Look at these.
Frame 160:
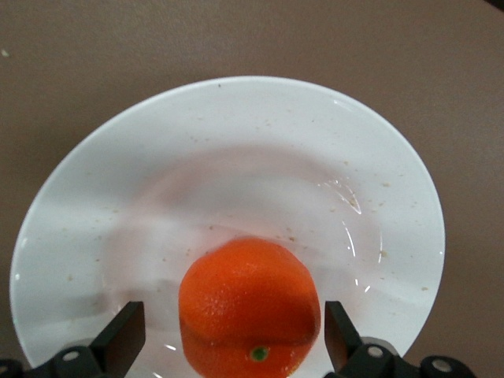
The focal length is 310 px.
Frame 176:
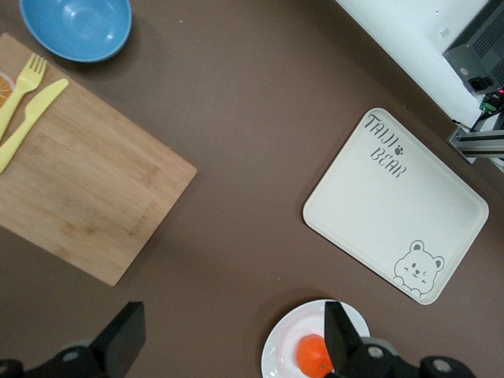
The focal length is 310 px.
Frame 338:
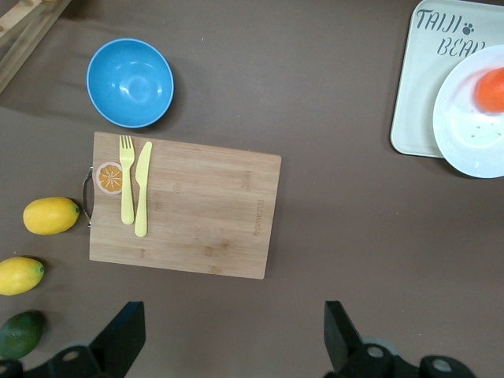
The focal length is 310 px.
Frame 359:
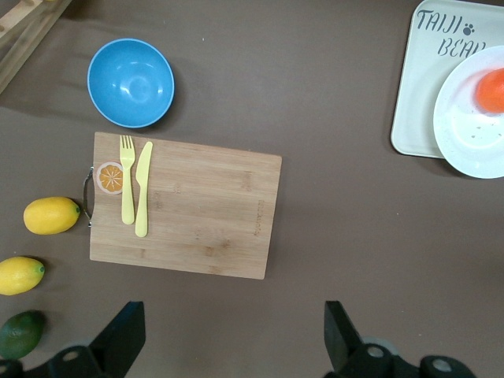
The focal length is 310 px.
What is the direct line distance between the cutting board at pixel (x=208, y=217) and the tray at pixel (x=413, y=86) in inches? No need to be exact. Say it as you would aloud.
seventeen inches
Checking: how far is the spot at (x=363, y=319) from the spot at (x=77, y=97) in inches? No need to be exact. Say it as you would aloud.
twenty-seven inches
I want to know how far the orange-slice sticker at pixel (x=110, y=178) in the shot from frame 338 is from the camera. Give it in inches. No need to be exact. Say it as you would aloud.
twenty-one inches
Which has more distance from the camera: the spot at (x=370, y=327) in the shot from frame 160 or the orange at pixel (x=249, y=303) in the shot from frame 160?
the spot at (x=370, y=327) in the shot from frame 160
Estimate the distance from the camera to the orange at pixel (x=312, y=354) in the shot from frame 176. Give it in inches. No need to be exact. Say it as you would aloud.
twenty-two inches
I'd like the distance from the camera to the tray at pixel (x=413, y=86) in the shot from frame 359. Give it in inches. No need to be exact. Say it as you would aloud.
twenty-one inches
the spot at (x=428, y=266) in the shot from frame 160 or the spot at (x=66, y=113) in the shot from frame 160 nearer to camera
the spot at (x=66, y=113) in the shot from frame 160
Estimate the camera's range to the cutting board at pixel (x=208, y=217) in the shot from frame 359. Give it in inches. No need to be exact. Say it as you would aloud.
twenty-two inches
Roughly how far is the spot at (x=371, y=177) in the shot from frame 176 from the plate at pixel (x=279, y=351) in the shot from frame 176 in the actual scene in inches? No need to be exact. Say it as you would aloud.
fifteen inches
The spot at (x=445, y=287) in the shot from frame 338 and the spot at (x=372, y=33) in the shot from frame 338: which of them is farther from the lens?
the spot at (x=445, y=287) in the shot from frame 338
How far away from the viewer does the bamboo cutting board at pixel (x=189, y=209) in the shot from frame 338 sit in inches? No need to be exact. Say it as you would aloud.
twenty-two inches
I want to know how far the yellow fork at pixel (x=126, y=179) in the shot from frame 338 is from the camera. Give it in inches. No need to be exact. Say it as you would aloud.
twenty-one inches
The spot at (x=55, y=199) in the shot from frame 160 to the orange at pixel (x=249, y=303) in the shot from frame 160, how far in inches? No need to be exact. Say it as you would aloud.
four inches
